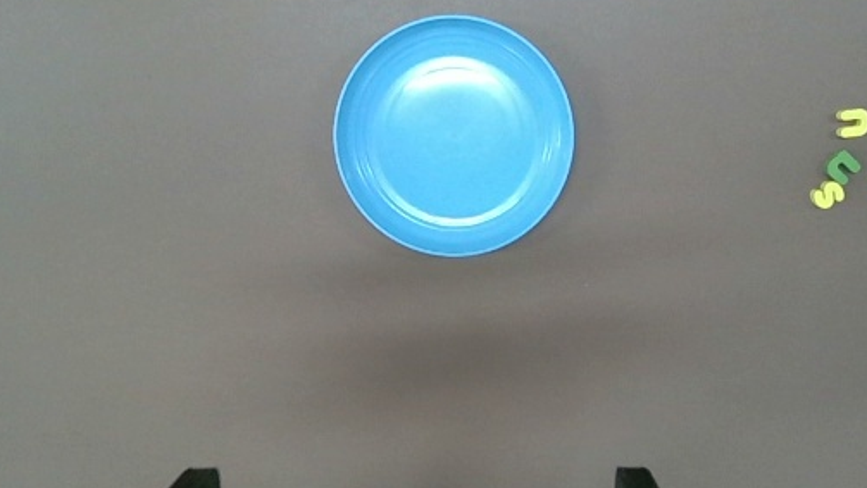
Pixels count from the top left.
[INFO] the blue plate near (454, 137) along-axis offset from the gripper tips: 41.4 centimeters.
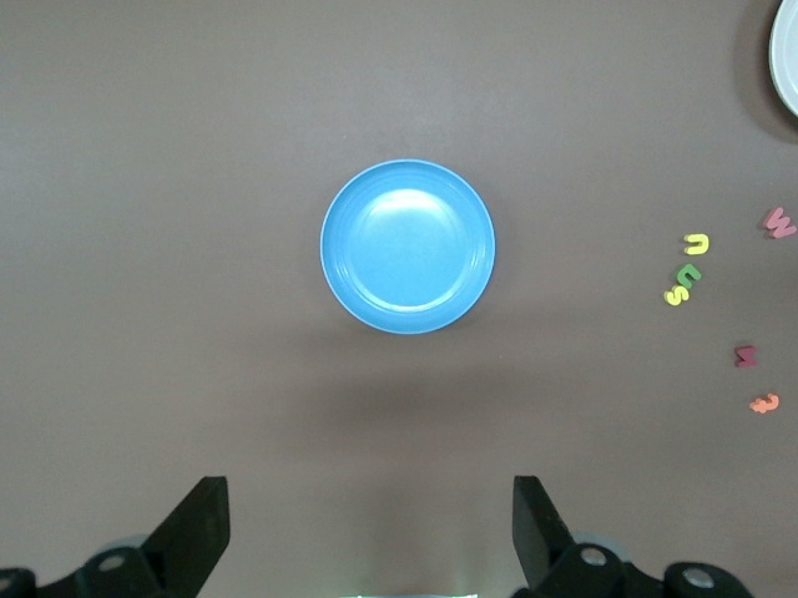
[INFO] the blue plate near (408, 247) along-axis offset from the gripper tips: 41.0 centimeters.
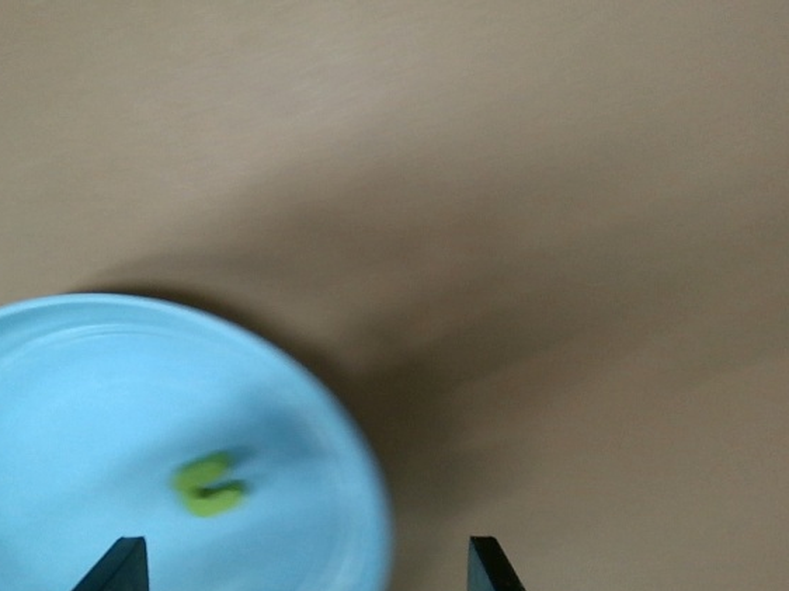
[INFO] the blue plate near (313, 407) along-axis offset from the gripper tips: 3.7 centimeters.
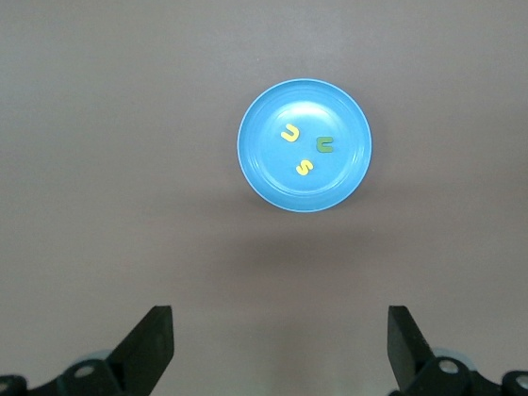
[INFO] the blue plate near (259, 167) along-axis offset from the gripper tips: 39.8 centimeters.
